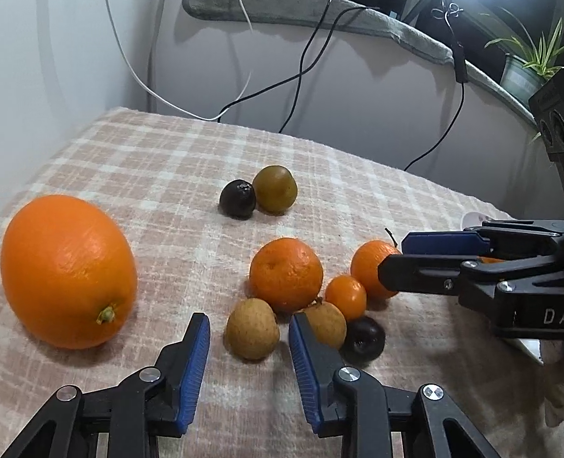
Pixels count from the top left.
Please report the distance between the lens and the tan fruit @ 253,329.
~119 mm
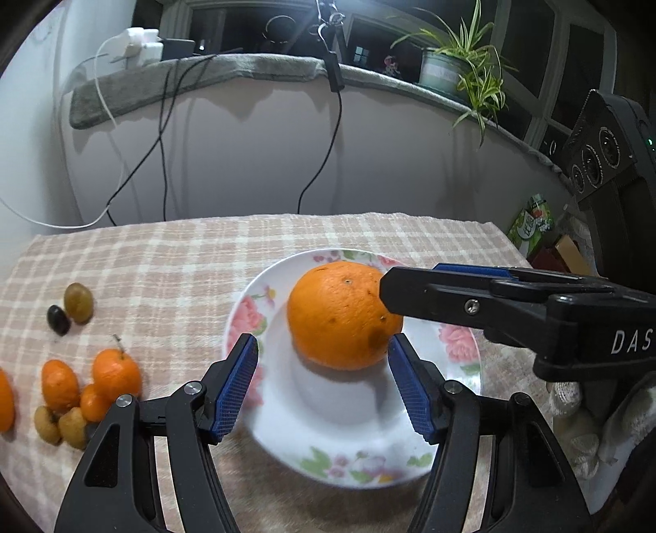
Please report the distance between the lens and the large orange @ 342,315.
~133 mm
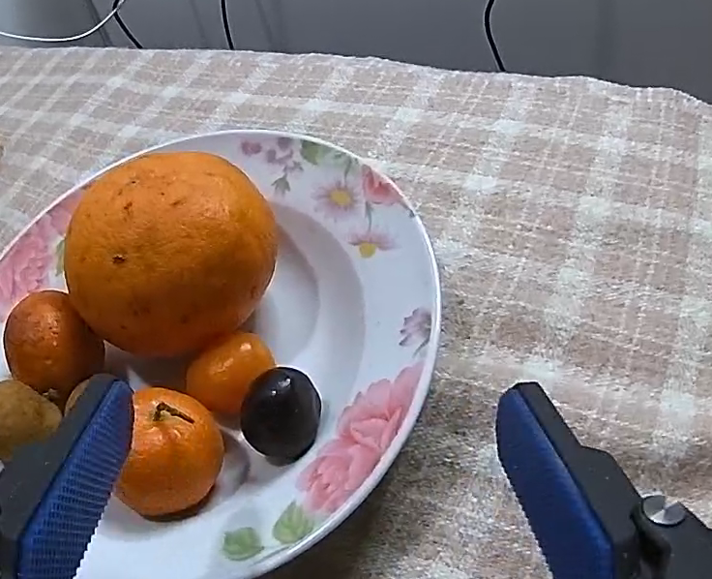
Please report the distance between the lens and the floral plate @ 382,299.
~186 mm
